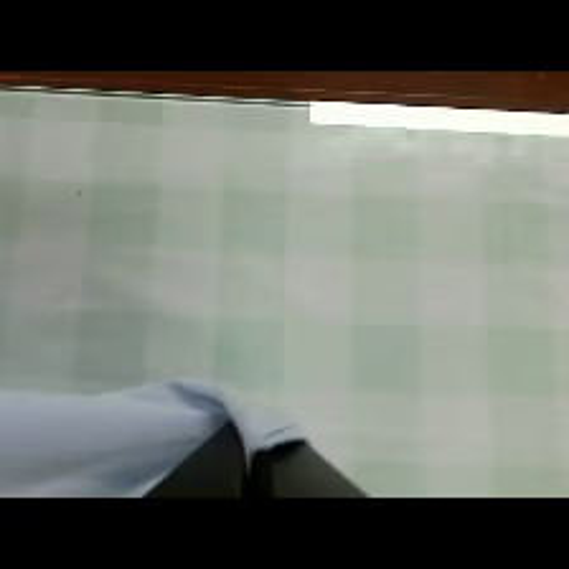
the spot at pixel (443, 295) distance to camera: 13.6 inches
the spot at pixel (298, 295) depth estimate: 13.4 inches
distance from the spot at pixel (77, 361) to the spot at pixel (298, 295): 5.2 inches
